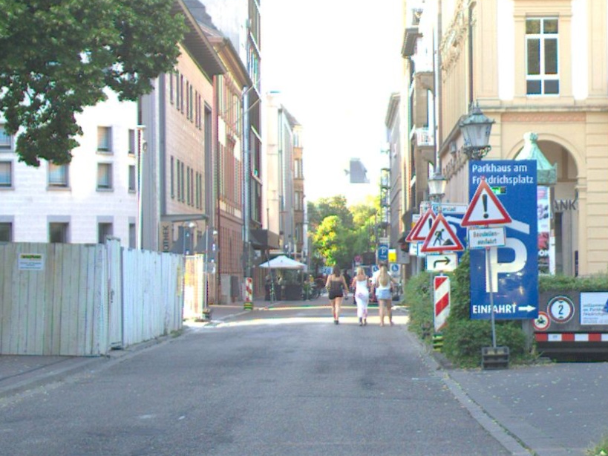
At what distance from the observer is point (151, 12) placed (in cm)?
4165

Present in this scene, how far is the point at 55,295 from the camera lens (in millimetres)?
45790

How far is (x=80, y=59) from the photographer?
47.5 metres

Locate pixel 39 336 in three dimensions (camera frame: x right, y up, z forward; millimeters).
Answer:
(-4736, -1919, 45763)

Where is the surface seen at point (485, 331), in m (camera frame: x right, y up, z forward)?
(2.91, -1.65, 40.75)

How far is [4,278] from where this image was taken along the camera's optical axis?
4575 centimetres

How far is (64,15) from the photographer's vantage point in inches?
1590

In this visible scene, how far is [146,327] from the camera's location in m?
51.8

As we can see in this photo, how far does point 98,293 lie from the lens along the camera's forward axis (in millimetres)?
45751

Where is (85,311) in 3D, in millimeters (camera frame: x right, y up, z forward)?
(-3928, -1488, 45749)

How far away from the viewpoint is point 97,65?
1594 inches

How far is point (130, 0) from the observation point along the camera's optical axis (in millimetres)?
40381
